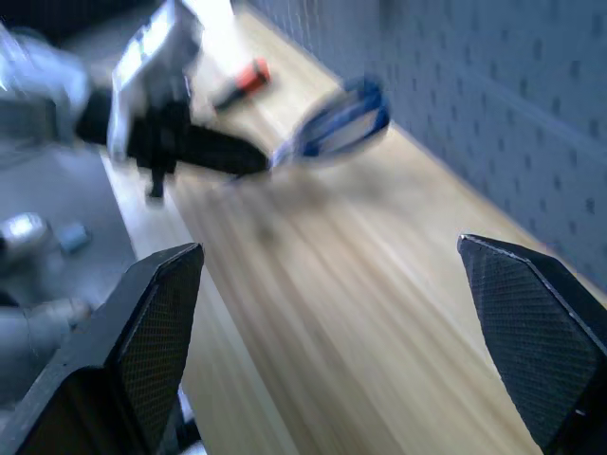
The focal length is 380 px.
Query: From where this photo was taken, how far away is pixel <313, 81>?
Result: 452 millimetres.
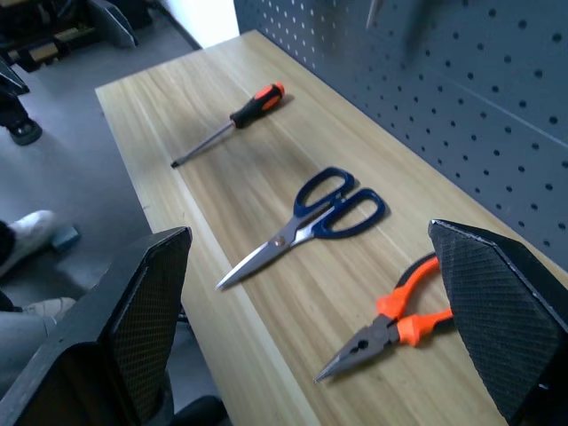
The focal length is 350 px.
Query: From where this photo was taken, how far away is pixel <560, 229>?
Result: 266 millimetres.
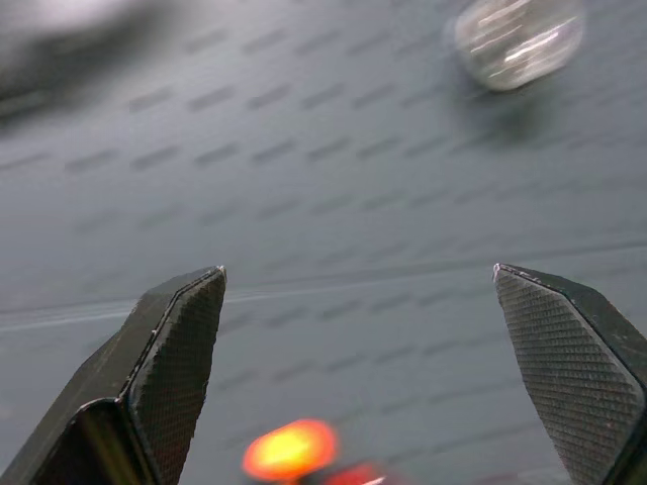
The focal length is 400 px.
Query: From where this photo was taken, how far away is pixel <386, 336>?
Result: 237 millimetres.
